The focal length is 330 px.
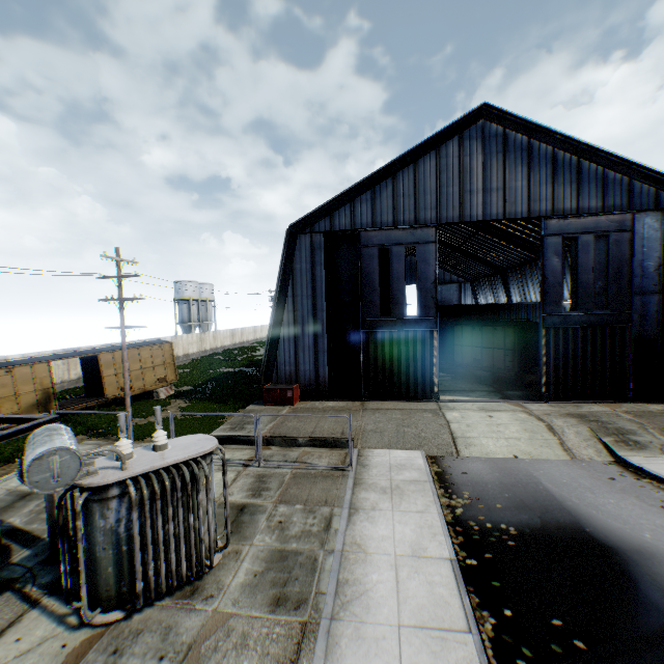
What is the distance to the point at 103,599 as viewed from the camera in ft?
21.9

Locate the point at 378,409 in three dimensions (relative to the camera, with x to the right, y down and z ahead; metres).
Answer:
(2.62, 4.39, 18.88)

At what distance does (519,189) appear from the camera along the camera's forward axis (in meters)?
18.9

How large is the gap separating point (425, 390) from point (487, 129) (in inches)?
609

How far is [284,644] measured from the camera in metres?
6.12

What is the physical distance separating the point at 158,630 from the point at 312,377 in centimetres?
1526

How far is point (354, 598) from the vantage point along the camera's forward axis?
7062mm

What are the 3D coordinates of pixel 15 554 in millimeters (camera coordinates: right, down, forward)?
(-8324, 5844, 8719)

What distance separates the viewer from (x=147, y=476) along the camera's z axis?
706cm

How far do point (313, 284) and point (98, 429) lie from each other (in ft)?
48.2

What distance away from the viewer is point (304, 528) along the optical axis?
30.8 feet

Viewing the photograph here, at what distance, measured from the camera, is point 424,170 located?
19531 millimetres

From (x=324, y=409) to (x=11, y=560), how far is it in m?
13.3

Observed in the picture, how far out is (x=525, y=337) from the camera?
23000 millimetres

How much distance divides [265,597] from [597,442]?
48.3 ft

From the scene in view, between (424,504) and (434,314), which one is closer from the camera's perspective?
(424,504)

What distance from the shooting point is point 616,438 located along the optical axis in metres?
14.3

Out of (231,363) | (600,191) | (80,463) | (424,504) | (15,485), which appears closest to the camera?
(80,463)

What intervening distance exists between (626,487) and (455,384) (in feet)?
43.3

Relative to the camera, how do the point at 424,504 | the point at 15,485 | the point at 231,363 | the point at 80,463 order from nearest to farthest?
the point at 80,463
the point at 424,504
the point at 15,485
the point at 231,363

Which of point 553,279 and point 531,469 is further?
point 553,279

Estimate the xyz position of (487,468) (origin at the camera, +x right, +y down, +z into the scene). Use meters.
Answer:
(6.07, 5.34, 12.98)
